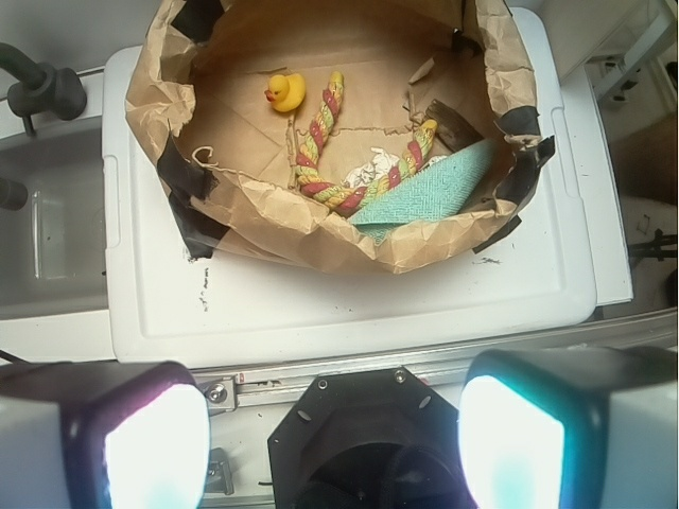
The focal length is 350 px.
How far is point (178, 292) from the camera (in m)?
0.312
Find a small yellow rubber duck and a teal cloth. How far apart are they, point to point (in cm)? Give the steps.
Small yellow rubber duck: at (286, 92), depth ≈ 30.5 cm
Teal cloth: at (435, 193), depth ≈ 25.6 cm
Offset across the image ≈ 15.1 cm
Depth offset = 30.5 − 25.6 = 4.9 cm
Distance = √(offset across the image² + depth offset²) = √(15.1² + 4.9²) = 15.9 cm
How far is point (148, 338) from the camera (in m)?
0.310
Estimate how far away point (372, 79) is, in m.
0.318
